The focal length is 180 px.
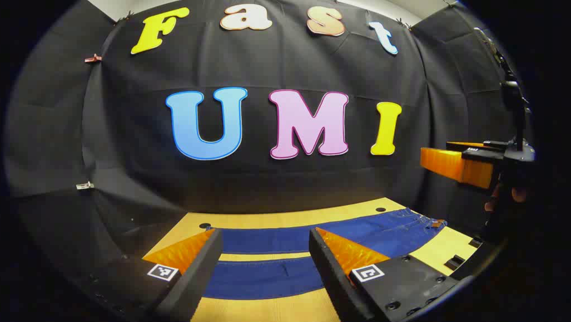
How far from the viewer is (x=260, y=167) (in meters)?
0.74

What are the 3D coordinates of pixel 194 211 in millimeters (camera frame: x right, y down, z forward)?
(-467, 313, 814)

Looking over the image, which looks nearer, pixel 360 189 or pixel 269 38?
pixel 269 38

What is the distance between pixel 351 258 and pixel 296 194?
0.73m

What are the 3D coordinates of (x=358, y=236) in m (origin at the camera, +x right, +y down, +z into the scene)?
(0.292, 0.335, 0.598)

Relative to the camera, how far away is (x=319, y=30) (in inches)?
24.77

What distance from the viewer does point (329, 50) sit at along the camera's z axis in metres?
0.66

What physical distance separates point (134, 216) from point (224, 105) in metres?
0.80

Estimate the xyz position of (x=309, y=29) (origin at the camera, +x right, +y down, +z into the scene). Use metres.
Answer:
(0.136, -0.700, 0.620)

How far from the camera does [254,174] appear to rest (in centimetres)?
74.9

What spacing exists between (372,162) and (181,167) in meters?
0.91

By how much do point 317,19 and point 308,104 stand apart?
54.6 cm

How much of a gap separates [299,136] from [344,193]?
1.359ft

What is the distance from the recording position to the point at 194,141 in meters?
0.65

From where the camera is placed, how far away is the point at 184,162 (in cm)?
66.9

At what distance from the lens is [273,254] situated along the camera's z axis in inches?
20.77

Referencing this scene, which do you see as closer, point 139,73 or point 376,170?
point 139,73

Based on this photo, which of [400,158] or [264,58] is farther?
[400,158]

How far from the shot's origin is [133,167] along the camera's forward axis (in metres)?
0.61

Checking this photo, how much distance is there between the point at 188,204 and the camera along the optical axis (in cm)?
75.1

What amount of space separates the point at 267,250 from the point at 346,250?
53.2 centimetres
